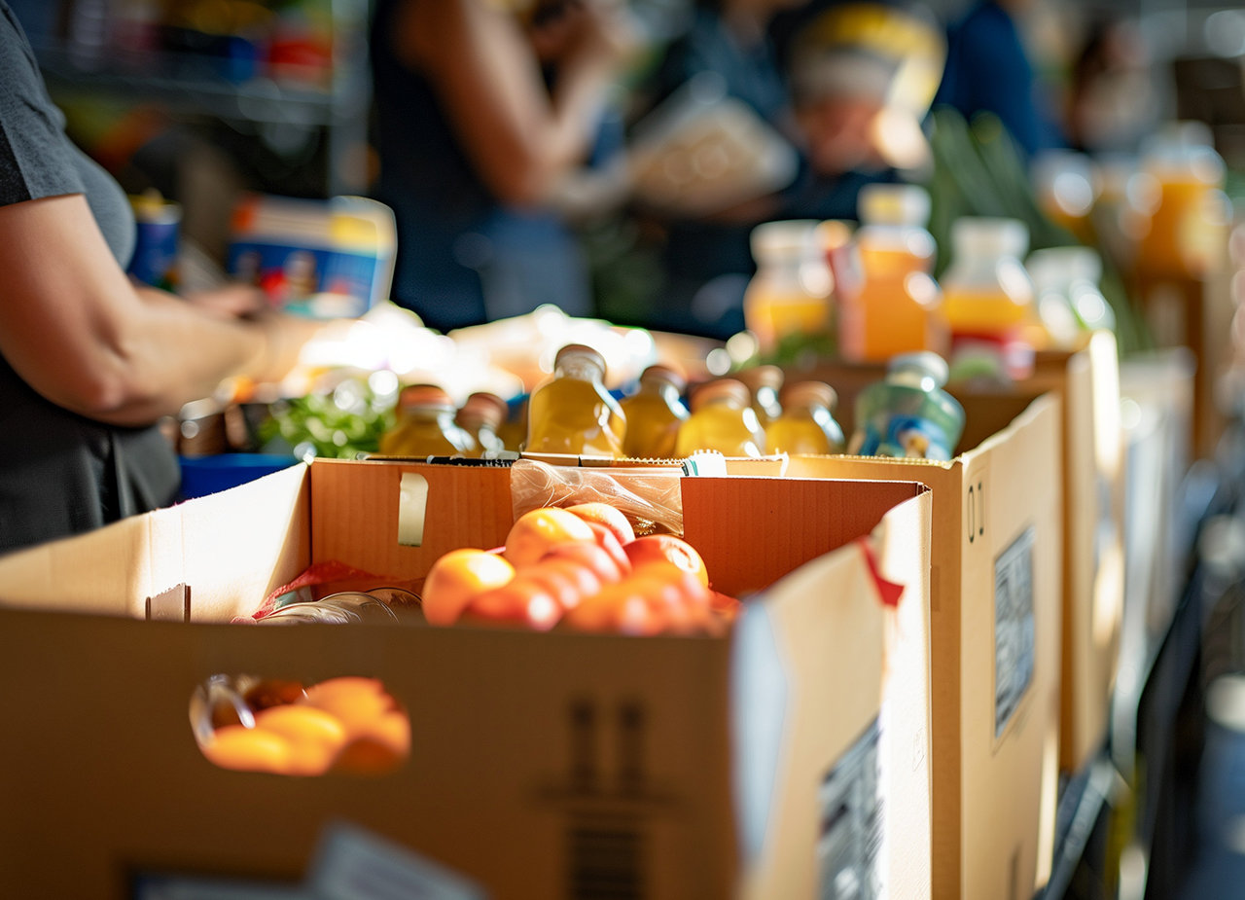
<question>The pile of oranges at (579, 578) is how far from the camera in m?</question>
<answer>1.21 m.</answer>
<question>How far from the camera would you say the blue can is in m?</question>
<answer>1.87 m.</answer>
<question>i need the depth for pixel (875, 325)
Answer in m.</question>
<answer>2.14 m.</answer>
